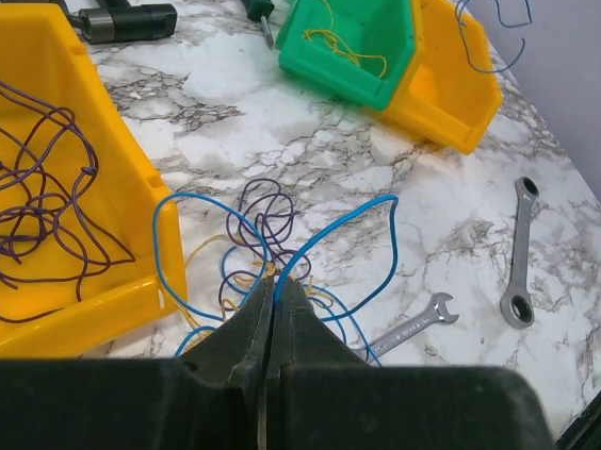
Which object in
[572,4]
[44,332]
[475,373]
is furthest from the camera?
[572,4]

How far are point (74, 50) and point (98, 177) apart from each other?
0.226 ft

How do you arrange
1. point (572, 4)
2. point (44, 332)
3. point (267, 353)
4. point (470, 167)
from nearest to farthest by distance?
1. point (267, 353)
2. point (44, 332)
3. point (470, 167)
4. point (572, 4)

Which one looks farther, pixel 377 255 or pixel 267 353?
pixel 377 255

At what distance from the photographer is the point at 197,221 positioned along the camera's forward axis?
302 millimetres

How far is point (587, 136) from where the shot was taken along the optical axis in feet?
2.169

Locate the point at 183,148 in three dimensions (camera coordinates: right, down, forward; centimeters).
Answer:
(-9.1, -6.0, 32.6)

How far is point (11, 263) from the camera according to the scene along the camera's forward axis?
0.756 ft

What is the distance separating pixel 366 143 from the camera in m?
0.436

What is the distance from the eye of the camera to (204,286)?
281 mm

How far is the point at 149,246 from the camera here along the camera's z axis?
0.229 metres

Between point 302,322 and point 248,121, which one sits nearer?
point 302,322

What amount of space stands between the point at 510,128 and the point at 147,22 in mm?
514

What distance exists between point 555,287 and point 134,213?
46.8 centimetres

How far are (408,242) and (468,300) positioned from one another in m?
0.081

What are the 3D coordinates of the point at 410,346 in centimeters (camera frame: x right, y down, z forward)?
(9.1, 10.0, 34.0)

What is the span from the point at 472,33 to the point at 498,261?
11.24 inches

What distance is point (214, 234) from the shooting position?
0.997ft

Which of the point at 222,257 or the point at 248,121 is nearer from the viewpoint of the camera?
the point at 222,257

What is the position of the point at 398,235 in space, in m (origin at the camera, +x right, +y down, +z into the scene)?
(0.092, 0.010, 0.394)

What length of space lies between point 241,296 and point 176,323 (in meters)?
0.049

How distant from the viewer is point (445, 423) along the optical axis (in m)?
0.030

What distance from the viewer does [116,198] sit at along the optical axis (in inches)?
9.46
